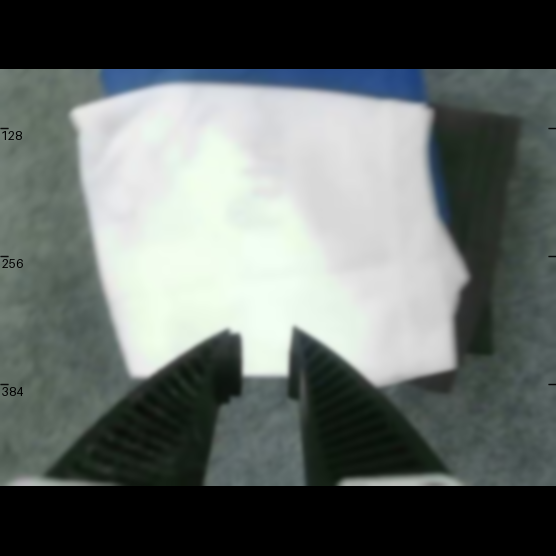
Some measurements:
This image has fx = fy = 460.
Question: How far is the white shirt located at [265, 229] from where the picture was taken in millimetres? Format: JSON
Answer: {"result_mm": 249}

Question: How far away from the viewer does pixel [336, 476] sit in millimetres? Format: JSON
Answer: {"result_mm": 84}

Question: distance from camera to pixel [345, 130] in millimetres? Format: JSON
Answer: {"result_mm": 249}

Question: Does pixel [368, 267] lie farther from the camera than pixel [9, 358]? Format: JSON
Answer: {"result": false}

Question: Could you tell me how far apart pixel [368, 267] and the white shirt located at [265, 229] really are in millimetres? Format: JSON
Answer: {"result_mm": 59}

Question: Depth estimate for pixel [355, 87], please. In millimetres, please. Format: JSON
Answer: {"result_mm": 253}

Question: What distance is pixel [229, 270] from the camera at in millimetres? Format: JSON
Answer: {"result_mm": 249}

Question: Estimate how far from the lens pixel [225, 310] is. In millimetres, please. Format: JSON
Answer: {"result_mm": 250}

